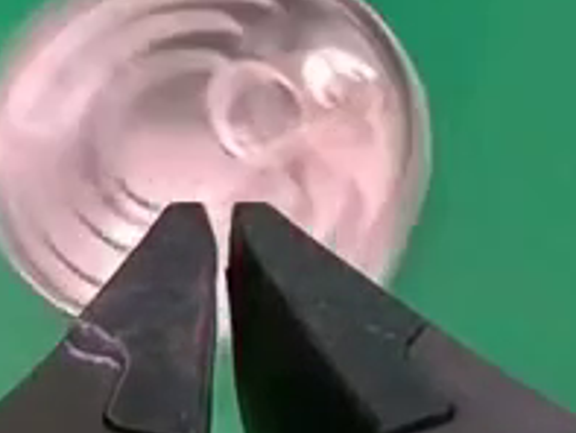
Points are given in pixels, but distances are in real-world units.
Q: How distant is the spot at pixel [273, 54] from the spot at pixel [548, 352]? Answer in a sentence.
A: The spot at pixel [548, 352] and the spot at pixel [273, 54] are 78 millimetres apart.
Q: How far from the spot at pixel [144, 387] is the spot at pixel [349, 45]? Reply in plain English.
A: Straight-line distance, the spot at pixel [349, 45] to the spot at pixel [144, 387]: 132 millimetres.
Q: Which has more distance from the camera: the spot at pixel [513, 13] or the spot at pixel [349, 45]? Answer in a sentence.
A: Comparing the spot at pixel [513, 13] and the spot at pixel [349, 45], the more distant object is the spot at pixel [513, 13].
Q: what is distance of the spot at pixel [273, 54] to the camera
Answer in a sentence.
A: Measured from the camera, the spot at pixel [273, 54] is 189 millimetres away.
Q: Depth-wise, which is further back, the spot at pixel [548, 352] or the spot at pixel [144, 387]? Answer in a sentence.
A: Checking the spot at pixel [548, 352] against the spot at pixel [144, 387], the farther from the camera turns out to be the spot at pixel [548, 352].
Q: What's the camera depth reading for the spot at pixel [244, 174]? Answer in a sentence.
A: The distance between the lens and the spot at pixel [244, 174] is 180 millimetres.
